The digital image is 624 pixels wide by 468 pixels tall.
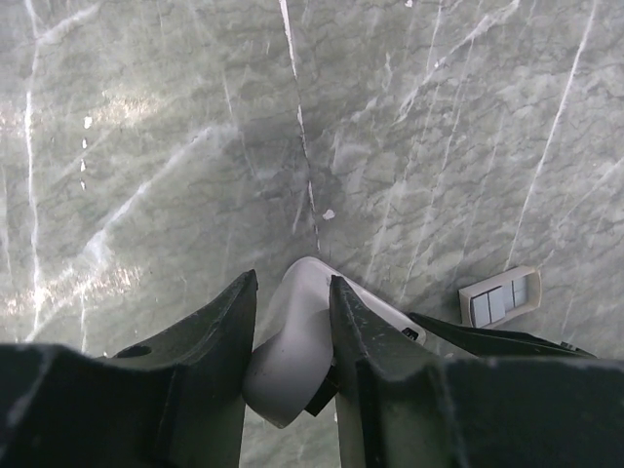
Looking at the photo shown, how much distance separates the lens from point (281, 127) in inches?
7.88

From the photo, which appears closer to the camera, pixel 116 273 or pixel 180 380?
pixel 180 380

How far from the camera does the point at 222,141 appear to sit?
19.3 centimetres

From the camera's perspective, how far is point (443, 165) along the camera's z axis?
0.233 metres

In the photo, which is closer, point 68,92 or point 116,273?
point 68,92

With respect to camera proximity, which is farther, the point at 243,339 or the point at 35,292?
the point at 35,292

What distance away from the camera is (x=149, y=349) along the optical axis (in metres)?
0.076

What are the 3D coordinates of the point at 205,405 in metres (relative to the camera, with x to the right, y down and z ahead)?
(-0.021, 0.034, 0.076)

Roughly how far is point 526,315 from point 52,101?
1.062ft

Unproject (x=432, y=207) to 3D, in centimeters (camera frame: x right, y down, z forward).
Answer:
(7.6, -1.8, 23.8)

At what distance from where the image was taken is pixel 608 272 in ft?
0.985

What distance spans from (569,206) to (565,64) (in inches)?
3.78

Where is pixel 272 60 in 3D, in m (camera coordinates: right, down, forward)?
(-0.019, -0.088, 0.191)

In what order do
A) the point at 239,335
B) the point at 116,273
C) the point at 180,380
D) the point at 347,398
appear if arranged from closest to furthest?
the point at 180,380 → the point at 347,398 → the point at 239,335 → the point at 116,273

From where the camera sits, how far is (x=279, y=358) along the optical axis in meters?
0.118

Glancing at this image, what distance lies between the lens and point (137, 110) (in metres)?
0.179

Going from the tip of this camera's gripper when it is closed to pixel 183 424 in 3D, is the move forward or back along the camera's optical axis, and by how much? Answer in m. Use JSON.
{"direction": "back", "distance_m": 0.086}

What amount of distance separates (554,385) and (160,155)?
188 mm

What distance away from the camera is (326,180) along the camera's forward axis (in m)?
0.214

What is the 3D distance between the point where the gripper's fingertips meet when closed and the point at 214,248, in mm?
73

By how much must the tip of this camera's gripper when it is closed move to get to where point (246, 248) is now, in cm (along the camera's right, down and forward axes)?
(-3.0, -1.1, 6.1)

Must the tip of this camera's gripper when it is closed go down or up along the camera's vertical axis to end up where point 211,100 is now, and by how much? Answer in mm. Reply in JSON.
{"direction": "up", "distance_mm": 84}

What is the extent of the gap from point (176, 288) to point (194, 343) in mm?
133

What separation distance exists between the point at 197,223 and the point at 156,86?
0.226 feet

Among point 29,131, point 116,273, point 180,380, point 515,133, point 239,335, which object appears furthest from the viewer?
point 515,133

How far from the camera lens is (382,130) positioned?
21.6cm

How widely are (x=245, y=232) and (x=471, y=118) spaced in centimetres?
15.2
